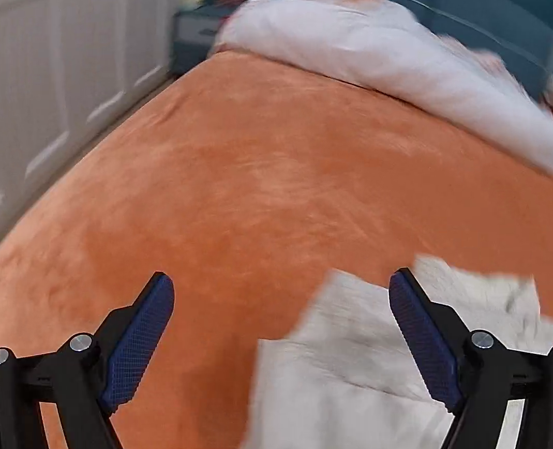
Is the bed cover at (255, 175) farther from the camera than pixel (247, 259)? yes
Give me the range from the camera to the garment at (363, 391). 10.1 inches
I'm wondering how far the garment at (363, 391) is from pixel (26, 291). 14.5 inches
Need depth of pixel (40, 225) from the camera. 13.5 inches
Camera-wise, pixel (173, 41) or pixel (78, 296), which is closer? pixel (78, 296)
